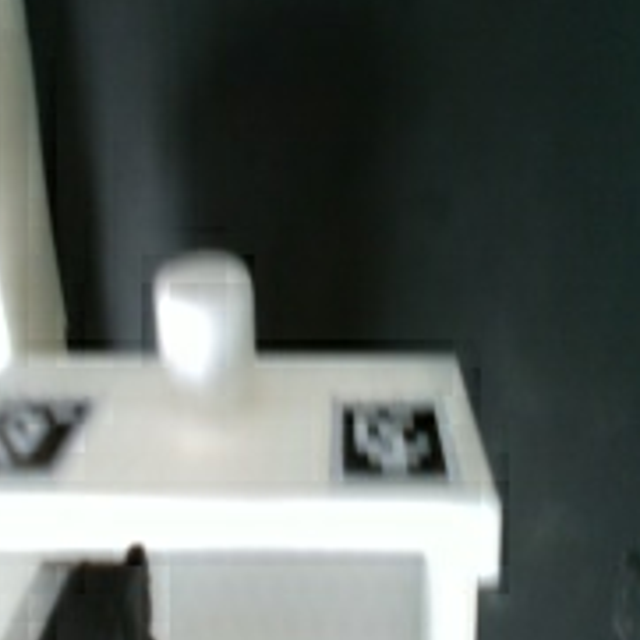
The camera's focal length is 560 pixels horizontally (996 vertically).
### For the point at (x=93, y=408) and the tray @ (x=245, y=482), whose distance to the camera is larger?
the point at (x=93, y=408)

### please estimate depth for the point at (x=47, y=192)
approximately 181 mm

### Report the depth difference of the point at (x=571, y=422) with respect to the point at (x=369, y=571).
approximately 42 mm

